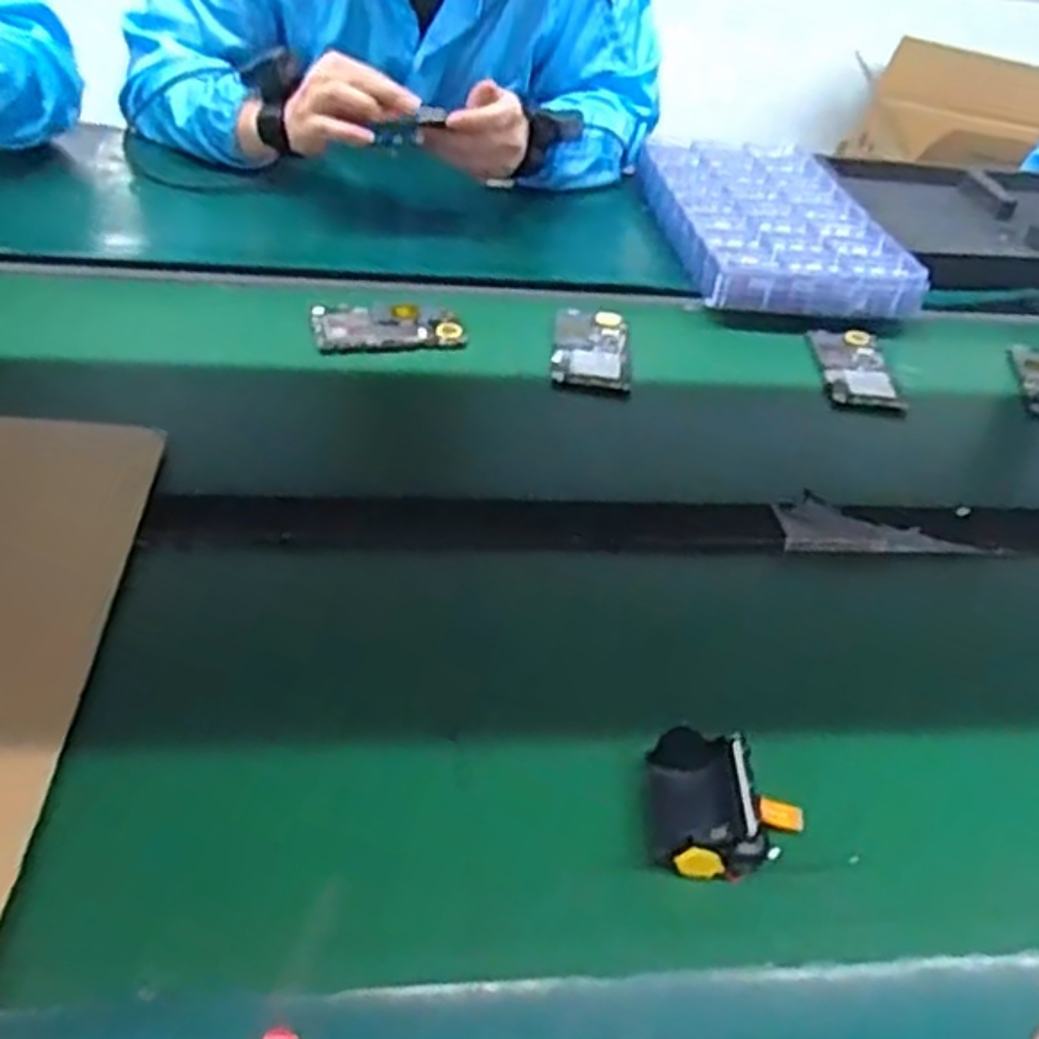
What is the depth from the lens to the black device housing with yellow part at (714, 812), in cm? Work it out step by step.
Opposite edges: (644, 813), (803, 812)
Real size across the line of sight ~ 8.1 cm
Apparent size = sqrt((803 - 644)**2 + (813 - 812)**2) = 159 px
Focal length ~ 1050 px
Distance from the camera = focal length * real size / apparent size = 1050 * 8.1 / 159 = 53.5 cm
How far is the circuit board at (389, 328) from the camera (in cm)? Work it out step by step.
Opposite edges: (311, 330), (463, 326)
Real size across the line of sight ~ 12.8 cm
Apparent size = sqrt((463 - 311)**2 + (330 - 326)**2) = 152 px
Distance from the camera = focal length * real size / apparent size = 1050 * 12.8 / 152 = 88.4 cm
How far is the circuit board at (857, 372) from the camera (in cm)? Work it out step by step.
Opposite edges: (807, 334), (905, 411)
Real size across the line of sight ~ 10.9 cm
Apparent size = sqrt((905 - 807)**2 + (411 - 334)**2) = 125 px
Distance from the camera = focal length * real size / apparent size = 1050 * 10.9 / 125 = 91.6 cm
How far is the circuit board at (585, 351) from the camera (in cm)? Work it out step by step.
Opposite edges: (598, 310), (598, 392)
Real size across the line of sight ~ 6.9 cm
Apparent size = 392 - 310 = 82 px
Distance from the camera = focal length * real size / apparent size = 1050 * 6.9 / 82 = 88.4 cm
